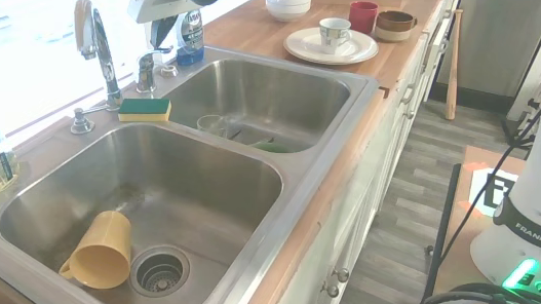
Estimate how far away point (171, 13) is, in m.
0.835
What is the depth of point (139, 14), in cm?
76.8
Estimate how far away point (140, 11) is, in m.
0.763
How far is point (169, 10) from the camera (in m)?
0.822
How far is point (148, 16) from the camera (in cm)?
79.1
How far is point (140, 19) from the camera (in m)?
0.779
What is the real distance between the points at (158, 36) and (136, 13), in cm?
11.8
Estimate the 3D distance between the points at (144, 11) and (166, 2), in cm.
5.3
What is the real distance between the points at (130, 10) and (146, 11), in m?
0.029
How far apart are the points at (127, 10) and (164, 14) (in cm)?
7.9
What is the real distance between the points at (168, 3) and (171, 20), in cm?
6.4
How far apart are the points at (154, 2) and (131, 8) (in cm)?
4.4
